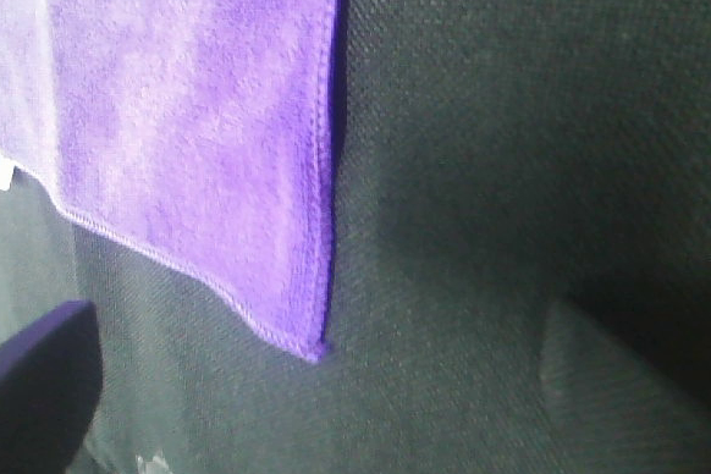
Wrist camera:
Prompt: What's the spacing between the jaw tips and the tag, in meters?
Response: 0.290 m.

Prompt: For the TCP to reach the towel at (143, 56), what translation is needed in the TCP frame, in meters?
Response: 0.057 m left, 0.039 m up, 0.105 m forward.

